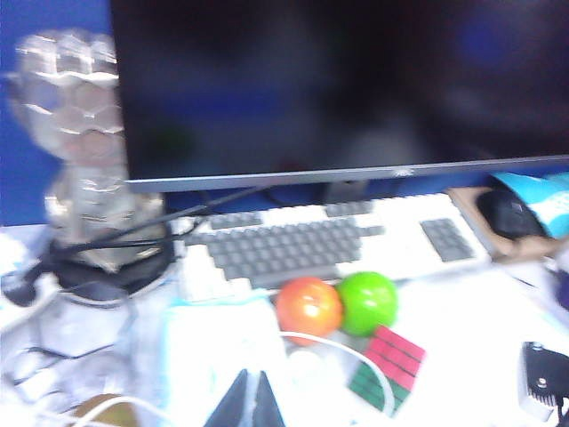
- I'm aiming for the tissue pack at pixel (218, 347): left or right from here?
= left
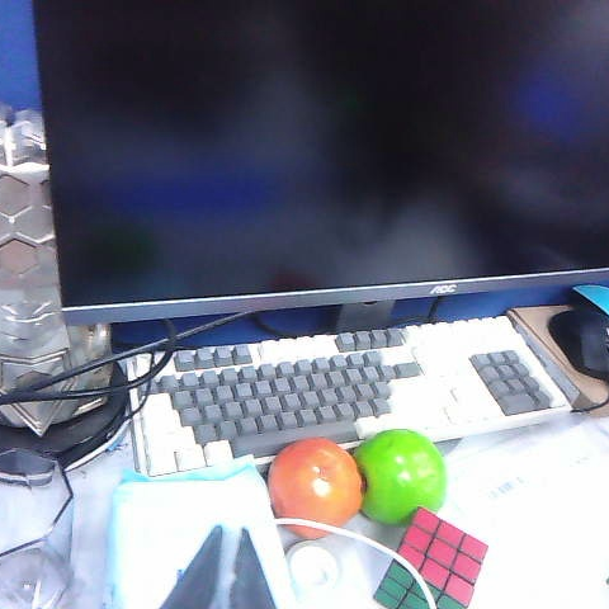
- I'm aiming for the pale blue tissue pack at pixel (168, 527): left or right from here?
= left
